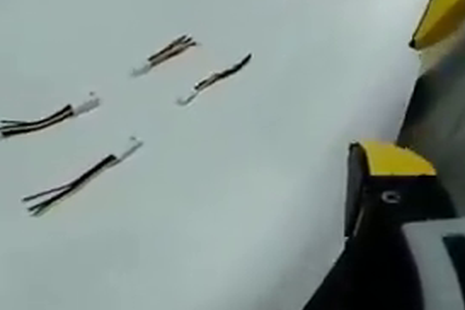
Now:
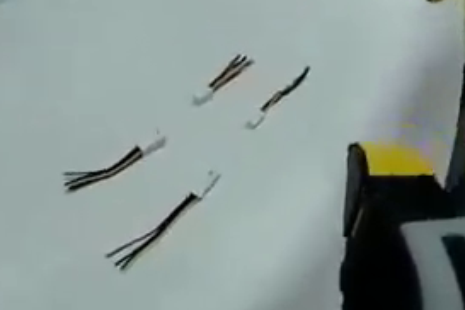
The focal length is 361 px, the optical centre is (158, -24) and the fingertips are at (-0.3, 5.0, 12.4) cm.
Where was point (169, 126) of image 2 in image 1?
[104, 91]
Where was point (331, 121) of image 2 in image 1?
[266, 110]
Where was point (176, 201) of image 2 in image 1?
[95, 160]
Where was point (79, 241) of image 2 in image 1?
[2, 184]
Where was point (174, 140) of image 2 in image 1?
[106, 104]
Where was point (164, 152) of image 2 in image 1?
[94, 114]
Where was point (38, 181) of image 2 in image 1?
out of view
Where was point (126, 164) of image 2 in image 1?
[57, 119]
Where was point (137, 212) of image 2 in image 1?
[58, 164]
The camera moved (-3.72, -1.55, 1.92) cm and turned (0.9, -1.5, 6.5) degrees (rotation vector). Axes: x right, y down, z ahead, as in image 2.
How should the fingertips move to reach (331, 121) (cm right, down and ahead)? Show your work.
Match in image 1: (266, 110)
Lens distortion: too large to triangulate
Estimated depth ≈ 26.9 cm
Right of the camera ≈ 15.0 cm
Down from the camera ≈ 12.6 cm
Offset = (right, down, depth) − fingertips = (15.0, 12.6, 26.9) − (-0.3, 5.0, 12.4) = (15.3, 7.6, 14.5) cm
Between the fingers? no
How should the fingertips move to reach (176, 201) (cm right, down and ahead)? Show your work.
Match in image 1: (95, 160)
Lens distortion: too large to triangulate
Estimated depth ≈ 22.4 cm
Right of the camera ≈ 1.3 cm
Down from the camera ≈ 16.3 cm
Offset = (right, down, depth) − fingertips = (1.3, 16.3, 22.4) − (-0.3, 5.0, 12.4) = (1.6, 11.3, 10.0) cm
Between the fingers? no
